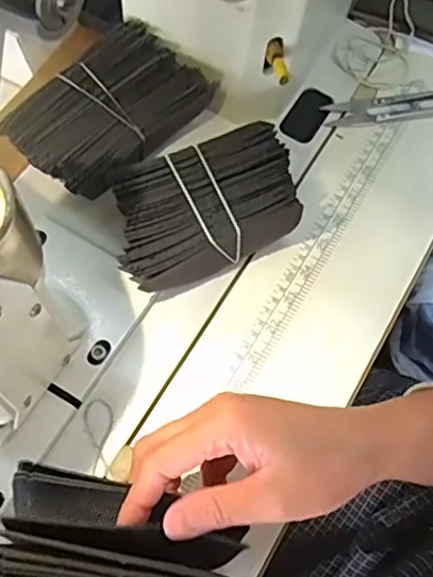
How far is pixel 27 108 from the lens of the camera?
432 mm

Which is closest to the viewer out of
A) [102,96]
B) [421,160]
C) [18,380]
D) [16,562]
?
[16,562]

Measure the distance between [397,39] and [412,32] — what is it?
0.013m

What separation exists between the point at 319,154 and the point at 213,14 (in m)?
0.137

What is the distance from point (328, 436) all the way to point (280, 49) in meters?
0.274

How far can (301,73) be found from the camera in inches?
20.25

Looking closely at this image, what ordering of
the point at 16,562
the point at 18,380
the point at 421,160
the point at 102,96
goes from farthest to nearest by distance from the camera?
the point at 421,160, the point at 102,96, the point at 18,380, the point at 16,562

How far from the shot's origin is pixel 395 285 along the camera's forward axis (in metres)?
0.432

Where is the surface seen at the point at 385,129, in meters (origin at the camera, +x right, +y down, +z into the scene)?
(0.135, -0.127, 0.493)

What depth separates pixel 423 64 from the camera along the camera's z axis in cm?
52.4

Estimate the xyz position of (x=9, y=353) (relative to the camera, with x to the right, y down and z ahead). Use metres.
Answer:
(-0.131, 0.041, 0.389)

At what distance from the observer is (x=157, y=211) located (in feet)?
1.340

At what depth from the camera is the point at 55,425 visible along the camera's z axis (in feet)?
1.278

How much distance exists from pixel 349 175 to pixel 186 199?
0.142m

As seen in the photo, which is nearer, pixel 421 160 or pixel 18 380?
pixel 18 380

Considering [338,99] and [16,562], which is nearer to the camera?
[16,562]

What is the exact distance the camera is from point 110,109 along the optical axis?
1.425 ft

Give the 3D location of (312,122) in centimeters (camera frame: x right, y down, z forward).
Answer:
(7.8, -13.5, 50.5)

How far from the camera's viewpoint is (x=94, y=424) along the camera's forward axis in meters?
0.396

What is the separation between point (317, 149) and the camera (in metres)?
0.495

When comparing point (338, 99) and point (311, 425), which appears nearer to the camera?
point (311, 425)

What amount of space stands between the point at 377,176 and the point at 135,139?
0.610 ft

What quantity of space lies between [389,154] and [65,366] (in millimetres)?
294
